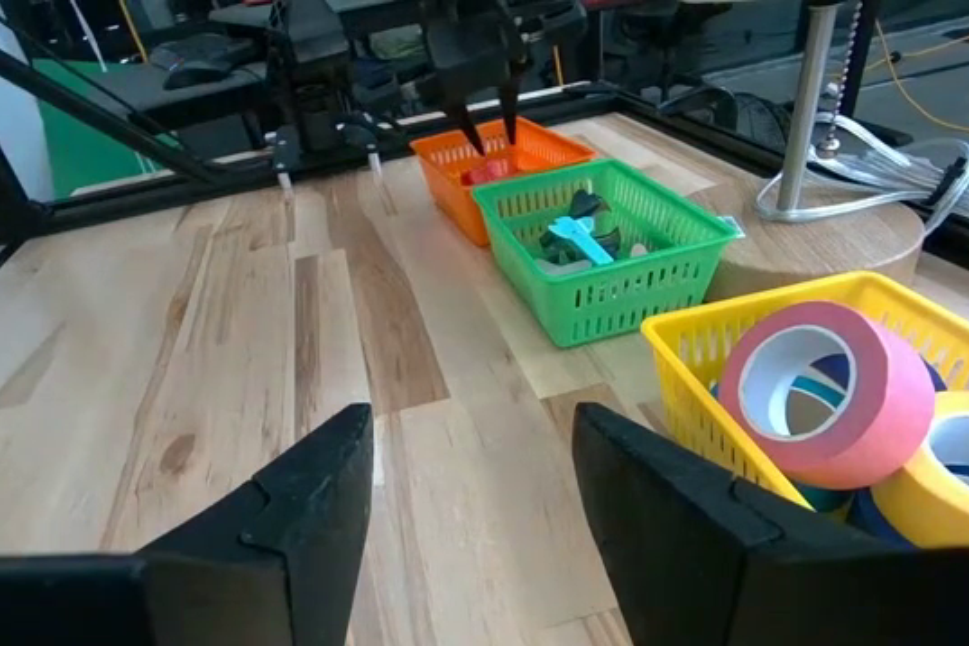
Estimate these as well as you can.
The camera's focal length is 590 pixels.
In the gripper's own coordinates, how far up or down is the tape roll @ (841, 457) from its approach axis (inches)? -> 1.8 in down
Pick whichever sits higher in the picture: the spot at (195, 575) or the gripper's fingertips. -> the gripper's fingertips
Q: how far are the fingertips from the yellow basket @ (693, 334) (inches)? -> ~7.4 in
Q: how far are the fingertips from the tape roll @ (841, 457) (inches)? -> ~5.5 in
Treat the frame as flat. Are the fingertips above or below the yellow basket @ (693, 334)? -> below
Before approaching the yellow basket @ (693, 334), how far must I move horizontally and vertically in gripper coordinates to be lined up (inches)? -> 4.3 in right and 1.6 in down
